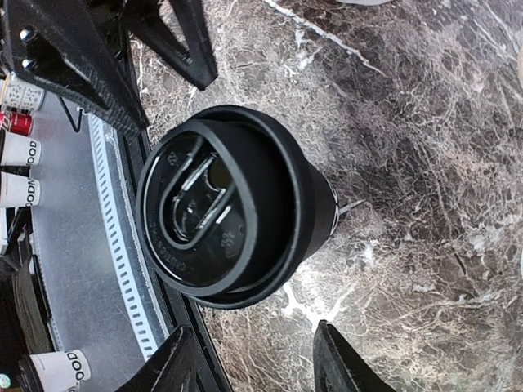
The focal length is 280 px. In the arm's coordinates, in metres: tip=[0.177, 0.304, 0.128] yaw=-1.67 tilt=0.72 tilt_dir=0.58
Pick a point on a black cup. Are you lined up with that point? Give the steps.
Black cup: pixel (234, 207)
Going straight down, the gripper lands at: (332, 279)
Error right in the image ≈ -0.003 m
Error up in the image ≈ 0.048 m
Image right, in the arm's axes = (cos(yaw), sin(yaw)) = (cos(-1.67), sin(-1.67)) = (-0.099, -0.995)
Image up, in the arm's axes = (-sin(yaw), cos(yaw)) = (0.995, -0.099)
Move = error right × image right + error up × image up = -0.003 × (-0.099, -0.995) + 0.048 × (0.995, -0.099) = (0.048, -0.002) m
New position = tip + move = (0.177, 0.304) + (0.048, -0.002) = (0.225, 0.302) m
Distance to move = √(0.048² + (-0.002)²) = 0.048 m
Lined up (within 0.02 m)? 0.048 ≥ 0.02, so no
